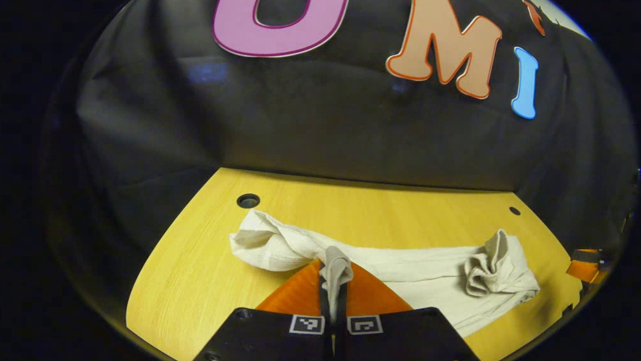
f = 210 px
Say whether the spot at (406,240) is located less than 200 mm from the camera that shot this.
no
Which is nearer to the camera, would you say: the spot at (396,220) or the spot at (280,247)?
the spot at (280,247)
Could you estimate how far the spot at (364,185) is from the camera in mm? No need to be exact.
roughly 540 mm
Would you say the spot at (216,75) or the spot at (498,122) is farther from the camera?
the spot at (498,122)
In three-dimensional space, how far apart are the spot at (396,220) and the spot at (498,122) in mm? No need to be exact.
roughly 449 mm
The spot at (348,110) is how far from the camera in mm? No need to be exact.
roughly 397 mm
